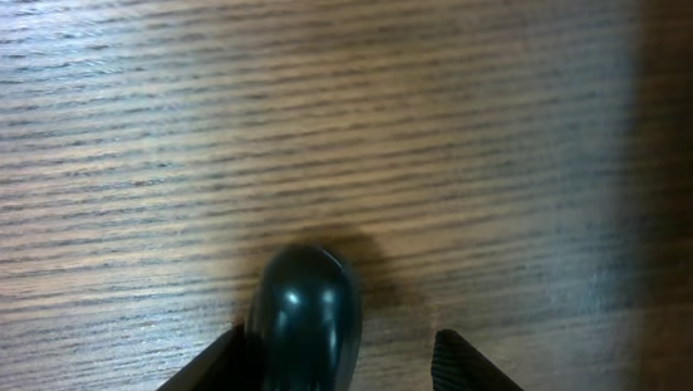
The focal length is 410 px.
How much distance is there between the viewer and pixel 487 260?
0.095 meters

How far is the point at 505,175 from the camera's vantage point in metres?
0.089

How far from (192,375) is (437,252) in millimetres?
56

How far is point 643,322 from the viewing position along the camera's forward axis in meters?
0.103

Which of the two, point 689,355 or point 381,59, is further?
point 689,355

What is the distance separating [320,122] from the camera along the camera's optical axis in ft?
0.274

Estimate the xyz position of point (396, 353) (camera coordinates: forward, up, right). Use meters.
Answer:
(0.101, -0.040, 0.012)

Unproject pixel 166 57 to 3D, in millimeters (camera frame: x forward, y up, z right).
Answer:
(78, 26, -34)

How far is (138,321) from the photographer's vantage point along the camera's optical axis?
9.4 cm

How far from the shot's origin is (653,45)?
8.3cm

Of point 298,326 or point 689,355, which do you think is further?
point 689,355

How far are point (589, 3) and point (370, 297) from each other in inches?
2.99

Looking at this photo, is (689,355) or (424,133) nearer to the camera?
(424,133)

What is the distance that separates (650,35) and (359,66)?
0.194 feet

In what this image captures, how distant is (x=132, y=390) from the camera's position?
0.327 feet

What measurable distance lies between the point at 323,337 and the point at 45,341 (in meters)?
0.069

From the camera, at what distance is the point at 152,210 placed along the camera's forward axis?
87mm

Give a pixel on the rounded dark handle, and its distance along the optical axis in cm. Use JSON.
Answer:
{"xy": [304, 323], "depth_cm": 7.8}
